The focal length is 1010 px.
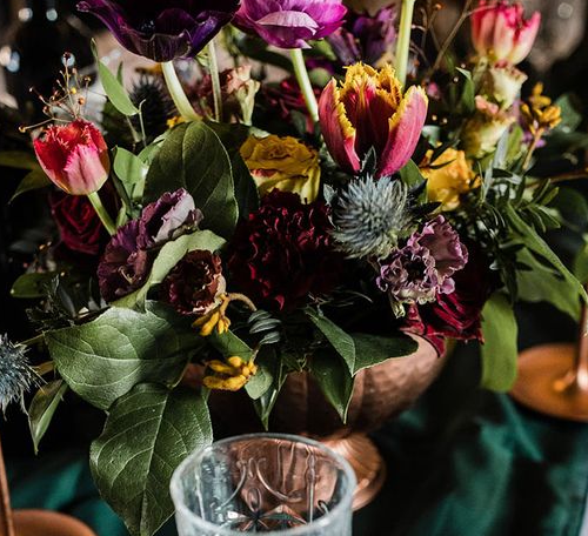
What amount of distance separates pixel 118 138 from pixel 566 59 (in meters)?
0.85

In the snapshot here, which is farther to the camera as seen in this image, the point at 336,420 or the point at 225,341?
the point at 336,420

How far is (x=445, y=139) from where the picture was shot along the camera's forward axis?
0.60 metres

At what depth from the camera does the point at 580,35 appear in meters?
2.01

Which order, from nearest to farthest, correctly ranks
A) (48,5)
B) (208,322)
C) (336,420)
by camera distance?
(208,322) < (336,420) < (48,5)

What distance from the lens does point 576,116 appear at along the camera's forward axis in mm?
691

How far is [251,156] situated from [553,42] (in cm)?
76

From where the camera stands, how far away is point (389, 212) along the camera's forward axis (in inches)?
19.4

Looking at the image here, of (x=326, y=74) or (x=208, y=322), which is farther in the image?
(x=326, y=74)

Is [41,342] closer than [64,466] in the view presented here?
Yes

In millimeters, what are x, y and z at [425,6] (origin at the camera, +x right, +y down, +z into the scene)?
(77, -154, 595)

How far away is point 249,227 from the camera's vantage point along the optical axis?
20.0 inches

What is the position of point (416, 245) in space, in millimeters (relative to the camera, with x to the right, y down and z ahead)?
(61, -11, 503)

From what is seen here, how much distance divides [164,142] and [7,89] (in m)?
0.35

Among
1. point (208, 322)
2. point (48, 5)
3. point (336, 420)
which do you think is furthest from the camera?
point (48, 5)

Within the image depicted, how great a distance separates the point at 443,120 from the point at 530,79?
616 mm

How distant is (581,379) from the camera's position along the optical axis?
783 millimetres

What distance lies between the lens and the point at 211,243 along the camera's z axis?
0.51 m

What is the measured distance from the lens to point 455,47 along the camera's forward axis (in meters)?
1.16

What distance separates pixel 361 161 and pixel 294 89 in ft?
0.37

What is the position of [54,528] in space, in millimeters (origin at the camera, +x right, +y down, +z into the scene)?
(-154, 167, 649)

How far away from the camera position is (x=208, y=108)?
1.93 ft

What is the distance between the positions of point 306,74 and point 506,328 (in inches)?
7.5
